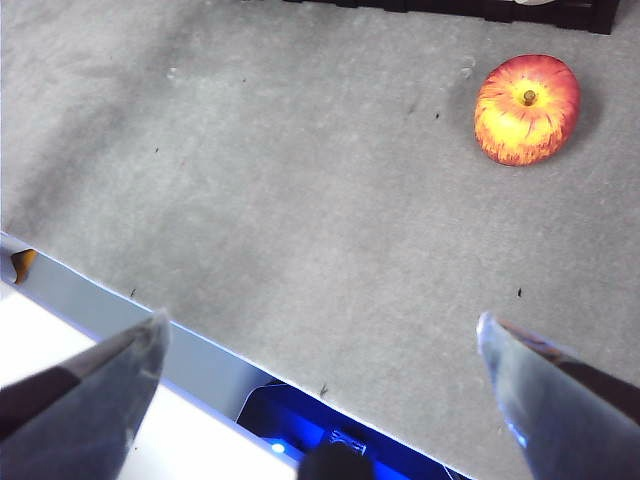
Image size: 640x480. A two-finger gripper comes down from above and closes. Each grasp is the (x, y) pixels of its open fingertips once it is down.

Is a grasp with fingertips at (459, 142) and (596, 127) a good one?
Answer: Yes

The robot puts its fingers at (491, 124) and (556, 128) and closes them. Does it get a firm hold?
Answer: No

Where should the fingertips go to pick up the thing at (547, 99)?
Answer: [[461, 118], [595, 116]]

